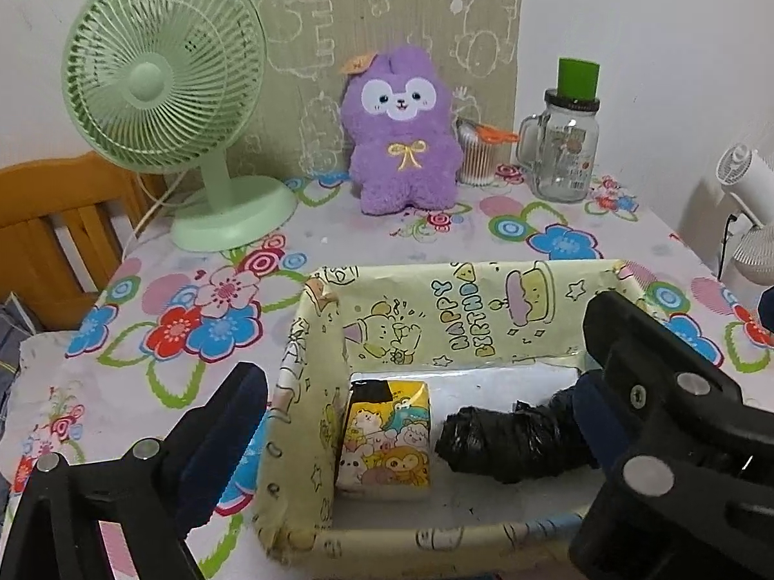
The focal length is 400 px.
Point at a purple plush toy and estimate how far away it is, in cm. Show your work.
Position in the image: (408, 156)
Edges: (353, 139), (451, 123)
Size in pixels = sqrt((451 - 353)**2 + (139 - 123)**2) = 99 px
Actual size ~ 11.9 cm
Distance = focal length * actual size / size in pixels = 400 * 11.9 / 99 = 48.1 cm
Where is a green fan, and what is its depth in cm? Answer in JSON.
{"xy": [164, 55], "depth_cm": 25.0}
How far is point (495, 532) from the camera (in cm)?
10.4
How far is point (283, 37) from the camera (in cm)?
45.3
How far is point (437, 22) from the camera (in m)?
0.474
